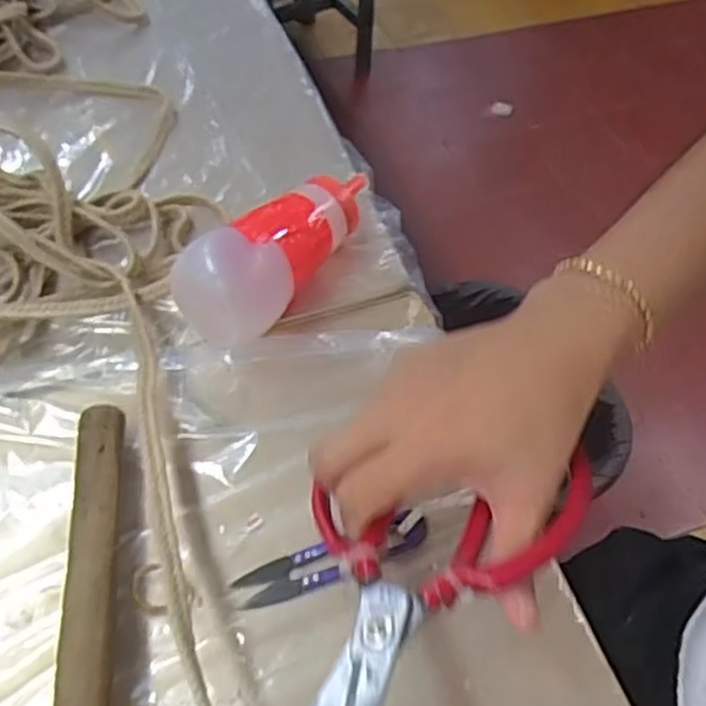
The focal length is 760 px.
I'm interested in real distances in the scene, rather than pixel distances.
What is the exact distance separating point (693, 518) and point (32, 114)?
109.5cm

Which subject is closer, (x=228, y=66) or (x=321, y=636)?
(x=321, y=636)

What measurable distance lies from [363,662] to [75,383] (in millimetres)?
248

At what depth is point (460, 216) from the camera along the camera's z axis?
1628 mm

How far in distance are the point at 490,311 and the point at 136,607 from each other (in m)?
0.715

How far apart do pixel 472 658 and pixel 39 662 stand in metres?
0.202

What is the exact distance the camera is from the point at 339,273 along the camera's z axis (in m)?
0.496

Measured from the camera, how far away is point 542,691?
13.96 inches

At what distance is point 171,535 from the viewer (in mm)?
349

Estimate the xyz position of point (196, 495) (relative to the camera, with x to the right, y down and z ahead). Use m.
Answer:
(-0.083, 0.075, 0.402)

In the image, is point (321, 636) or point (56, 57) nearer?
point (321, 636)

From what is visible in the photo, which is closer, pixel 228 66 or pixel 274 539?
pixel 274 539

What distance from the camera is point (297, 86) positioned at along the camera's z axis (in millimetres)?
622

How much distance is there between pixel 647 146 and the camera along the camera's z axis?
5.759 feet

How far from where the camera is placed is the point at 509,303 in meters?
0.982

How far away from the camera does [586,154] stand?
1.702 meters

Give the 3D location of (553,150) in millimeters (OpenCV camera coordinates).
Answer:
(448, -453, 1696)

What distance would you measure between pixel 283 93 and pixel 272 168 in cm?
9.0

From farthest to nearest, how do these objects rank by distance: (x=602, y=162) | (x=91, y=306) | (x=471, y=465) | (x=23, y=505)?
(x=602, y=162) → (x=91, y=306) → (x=23, y=505) → (x=471, y=465)

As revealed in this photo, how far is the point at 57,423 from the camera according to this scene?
426 mm

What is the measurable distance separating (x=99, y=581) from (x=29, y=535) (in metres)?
0.061

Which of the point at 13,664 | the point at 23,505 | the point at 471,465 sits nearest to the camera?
the point at 471,465

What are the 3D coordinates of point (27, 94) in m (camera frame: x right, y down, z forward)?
(-0.253, -0.201, 0.591)
